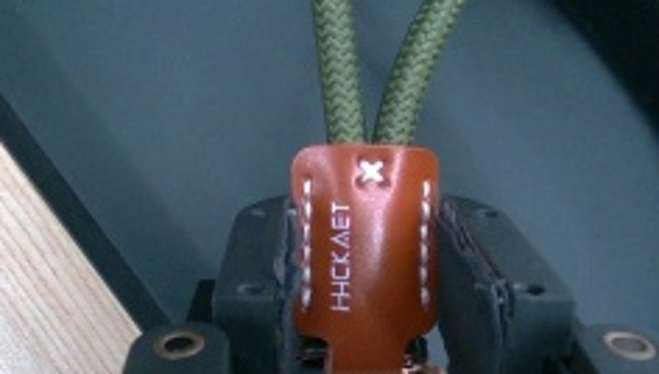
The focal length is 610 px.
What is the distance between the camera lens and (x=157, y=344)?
69mm

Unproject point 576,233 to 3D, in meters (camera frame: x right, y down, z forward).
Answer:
(0.071, 0.013, 0.175)

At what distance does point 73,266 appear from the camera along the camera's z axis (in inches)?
6.49

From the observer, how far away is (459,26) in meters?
0.183

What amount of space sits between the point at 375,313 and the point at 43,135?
4.82 inches

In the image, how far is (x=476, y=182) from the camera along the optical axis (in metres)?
0.176

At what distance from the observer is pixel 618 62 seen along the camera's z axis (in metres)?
0.181

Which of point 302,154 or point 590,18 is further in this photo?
point 590,18

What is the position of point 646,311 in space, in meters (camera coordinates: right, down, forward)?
(0.090, 0.035, 0.173)

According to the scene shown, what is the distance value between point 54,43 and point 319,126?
8.1cm

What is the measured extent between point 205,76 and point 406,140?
9.5cm

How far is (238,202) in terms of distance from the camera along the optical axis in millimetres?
170

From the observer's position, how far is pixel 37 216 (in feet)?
0.546

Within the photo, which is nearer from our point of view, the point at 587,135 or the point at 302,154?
the point at 302,154

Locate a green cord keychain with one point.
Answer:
(437,23)

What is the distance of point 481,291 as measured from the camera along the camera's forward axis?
0.259 ft

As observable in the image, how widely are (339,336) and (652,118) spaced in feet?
0.442
